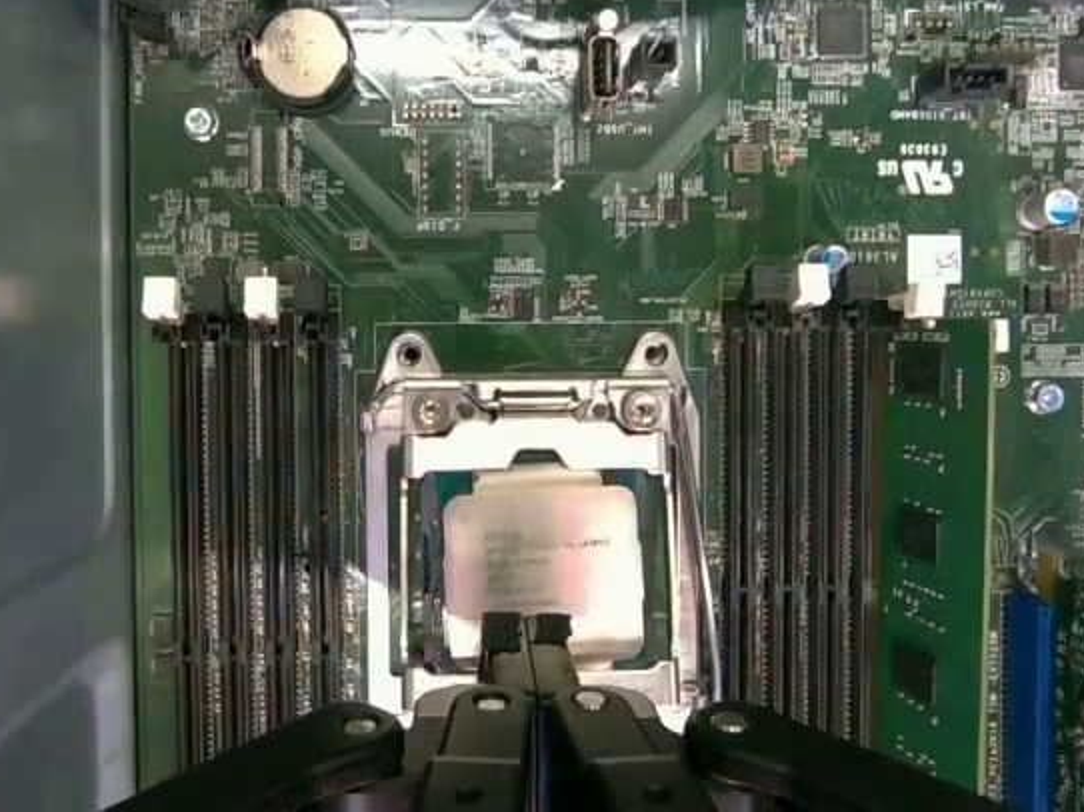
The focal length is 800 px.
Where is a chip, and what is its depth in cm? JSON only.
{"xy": [841, 23], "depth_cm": 18.2}
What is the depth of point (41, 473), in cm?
14.5
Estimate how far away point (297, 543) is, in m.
0.18
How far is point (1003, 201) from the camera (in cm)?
18.4
